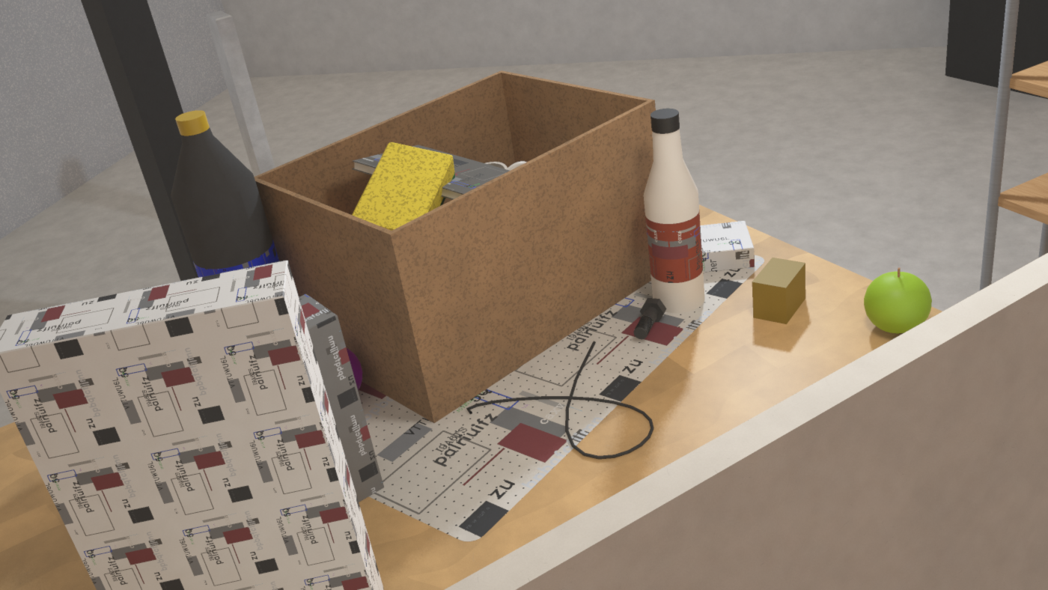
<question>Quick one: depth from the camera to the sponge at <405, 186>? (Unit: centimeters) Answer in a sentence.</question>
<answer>The sponge at <405, 186> sits 106.6 centimetres from the camera.</answer>
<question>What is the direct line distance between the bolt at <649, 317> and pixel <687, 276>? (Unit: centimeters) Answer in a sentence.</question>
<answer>The direct distance between the bolt at <649, 317> and pixel <687, 276> works out to 6.4 centimetres.</answer>
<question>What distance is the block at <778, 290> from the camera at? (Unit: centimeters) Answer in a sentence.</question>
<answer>The block at <778, 290> is at a depth of 110.4 centimetres.</answer>
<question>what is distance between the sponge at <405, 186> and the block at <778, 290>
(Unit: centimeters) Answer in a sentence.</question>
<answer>The estimated distance from the block at <778, 290> to the sponge at <405, 186> is 41.6 centimetres.</answer>
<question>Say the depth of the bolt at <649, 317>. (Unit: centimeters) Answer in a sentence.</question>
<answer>Along the camera's viewing axis, the bolt at <649, 317> is 113.8 centimetres out.</answer>
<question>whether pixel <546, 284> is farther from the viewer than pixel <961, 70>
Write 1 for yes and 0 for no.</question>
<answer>0</answer>
